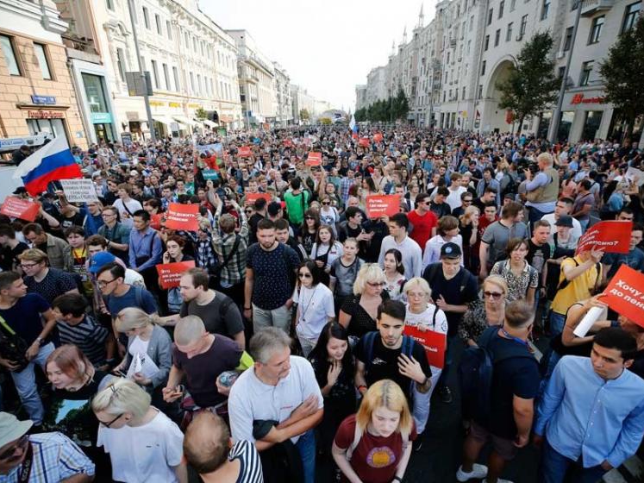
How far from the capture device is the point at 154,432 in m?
2.25

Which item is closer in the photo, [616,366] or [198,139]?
[616,366]

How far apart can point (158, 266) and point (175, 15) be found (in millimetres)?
44472

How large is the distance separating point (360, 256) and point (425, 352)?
3090 millimetres

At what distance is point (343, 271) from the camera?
14.2 ft

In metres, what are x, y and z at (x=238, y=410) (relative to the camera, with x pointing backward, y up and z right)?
(-2.32, -1.19, -0.58)

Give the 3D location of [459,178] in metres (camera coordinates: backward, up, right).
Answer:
(-7.54, 1.49, 3.25)

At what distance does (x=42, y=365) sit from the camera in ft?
12.4

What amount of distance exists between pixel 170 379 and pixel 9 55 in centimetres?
2275

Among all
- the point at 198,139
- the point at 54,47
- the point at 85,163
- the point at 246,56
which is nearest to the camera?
the point at 85,163

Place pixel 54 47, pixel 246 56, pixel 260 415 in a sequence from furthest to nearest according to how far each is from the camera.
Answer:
pixel 246 56
pixel 54 47
pixel 260 415

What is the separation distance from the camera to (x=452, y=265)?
3.74 meters

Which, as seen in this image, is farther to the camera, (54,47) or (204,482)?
(54,47)

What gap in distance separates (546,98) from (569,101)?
3.71 m

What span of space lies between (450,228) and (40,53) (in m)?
24.9

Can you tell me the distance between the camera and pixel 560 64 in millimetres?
27213

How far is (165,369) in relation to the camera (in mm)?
3249

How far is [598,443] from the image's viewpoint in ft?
7.46

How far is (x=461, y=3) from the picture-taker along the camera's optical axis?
48.1 metres

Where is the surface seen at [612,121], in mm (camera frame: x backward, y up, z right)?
(-20959, 8025, 19419)

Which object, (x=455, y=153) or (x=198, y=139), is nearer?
(x=455, y=153)

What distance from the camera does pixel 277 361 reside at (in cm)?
222

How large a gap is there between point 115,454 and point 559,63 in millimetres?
37359
